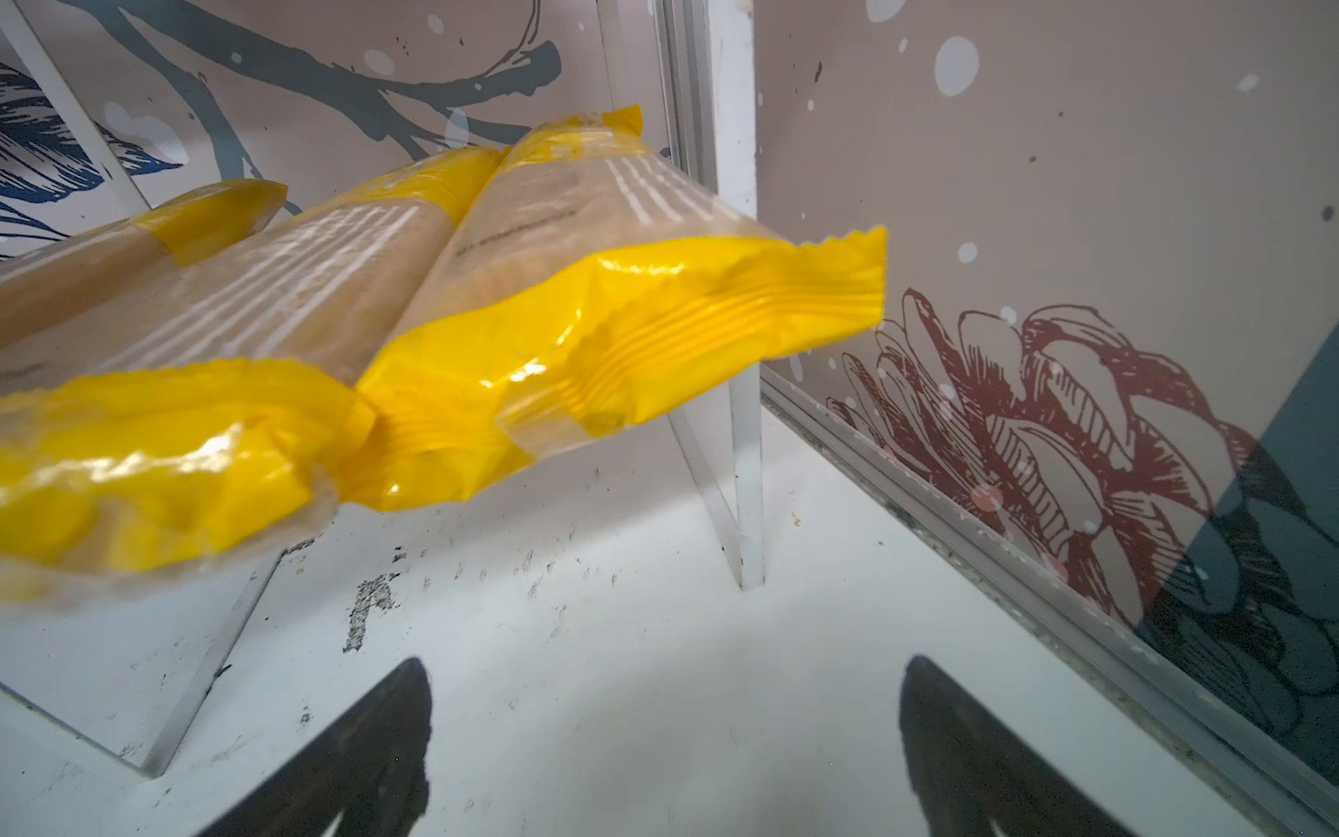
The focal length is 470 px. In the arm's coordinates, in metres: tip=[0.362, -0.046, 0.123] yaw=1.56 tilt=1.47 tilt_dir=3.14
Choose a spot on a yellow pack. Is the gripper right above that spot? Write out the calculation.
Yellow pack: pixel (602, 294)
Going straight down, the gripper lands: below the picture
Error right in the picture ≈ -0.001 m
Error up in the picture ≈ 0.019 m
Picture right, in the arm's axes = (cos(yaw), sin(yaw)) = (cos(1.56), sin(1.56)) = (0.011, 1.000)
Picture up, in the arm's axes = (-sin(yaw), cos(yaw)) = (-1.000, 0.011)
Move = error right × picture right + error up × picture up = -0.001 × (0.011, 1.000) + 0.019 × (-1.000, 0.011) = (-0.019, -0.001) m
Target = tip + move = (0.362, -0.046) + (-0.019, -0.001) = (0.343, -0.047) m
Length of the move = √((-0.019)² + (-0.001)²) = 0.019 m
Lined up (within 0.02 m)? 0.019 < 0.02, so yes
